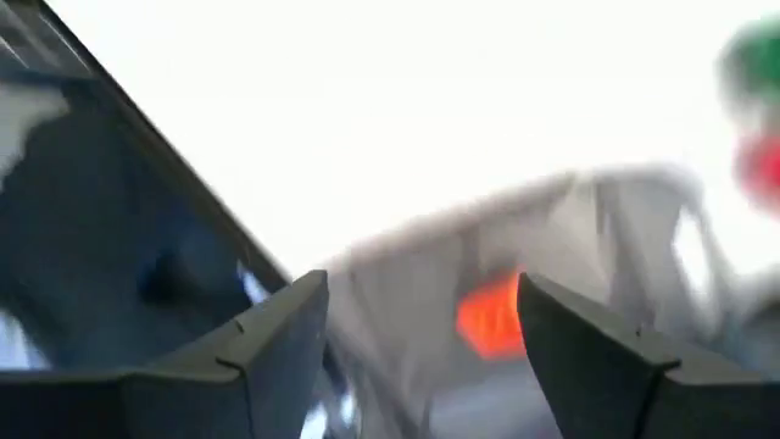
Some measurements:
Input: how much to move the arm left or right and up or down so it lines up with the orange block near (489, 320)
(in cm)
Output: 5.7 centimetres right and 10.0 centimetres down
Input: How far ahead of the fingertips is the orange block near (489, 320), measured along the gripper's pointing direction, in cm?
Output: 12.8 centimetres
